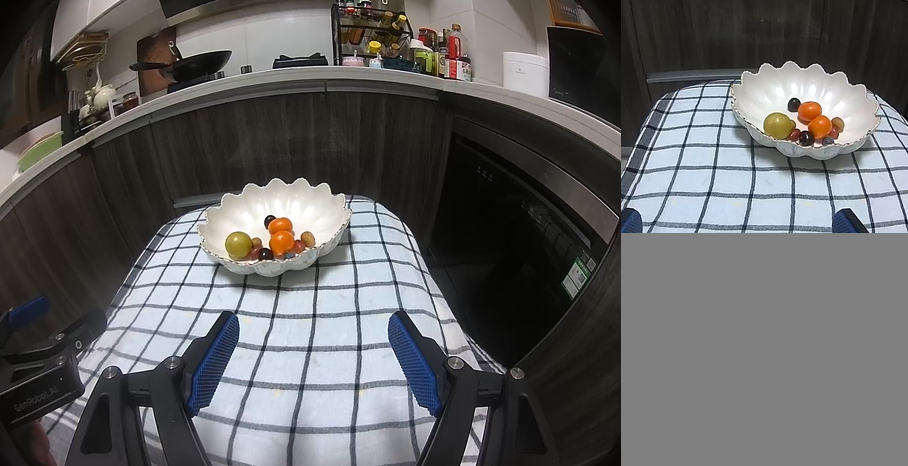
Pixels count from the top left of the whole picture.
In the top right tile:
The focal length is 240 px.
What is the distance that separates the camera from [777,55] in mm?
767

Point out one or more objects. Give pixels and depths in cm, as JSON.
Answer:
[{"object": "blue-checked cloth", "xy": [740, 229], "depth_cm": 28.3}, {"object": "yellow-green round fruit", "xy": [777, 125], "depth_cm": 39.7}, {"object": "white scalloped bowl", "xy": [853, 105], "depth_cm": 49.1}]

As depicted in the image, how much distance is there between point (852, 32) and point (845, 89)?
1.057 feet

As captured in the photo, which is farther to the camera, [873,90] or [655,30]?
[873,90]

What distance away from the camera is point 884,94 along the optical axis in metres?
0.868

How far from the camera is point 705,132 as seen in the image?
437 mm

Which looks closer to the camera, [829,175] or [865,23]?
[829,175]

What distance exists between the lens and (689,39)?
0.707m

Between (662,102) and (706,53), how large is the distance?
0.960ft

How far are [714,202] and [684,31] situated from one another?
1.869 ft

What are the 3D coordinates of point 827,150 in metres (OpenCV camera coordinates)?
(0.092, 0.047, 0.337)

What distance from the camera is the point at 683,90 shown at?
0.564 meters

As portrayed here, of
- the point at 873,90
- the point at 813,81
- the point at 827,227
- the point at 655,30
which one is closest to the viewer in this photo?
the point at 827,227

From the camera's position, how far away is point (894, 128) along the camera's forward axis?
18.84 inches

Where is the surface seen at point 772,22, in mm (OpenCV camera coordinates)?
(30, -290, 698)

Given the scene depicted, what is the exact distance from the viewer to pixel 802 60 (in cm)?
78.2

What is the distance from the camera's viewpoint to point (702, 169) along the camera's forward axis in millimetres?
364

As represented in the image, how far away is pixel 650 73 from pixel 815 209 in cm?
70.5
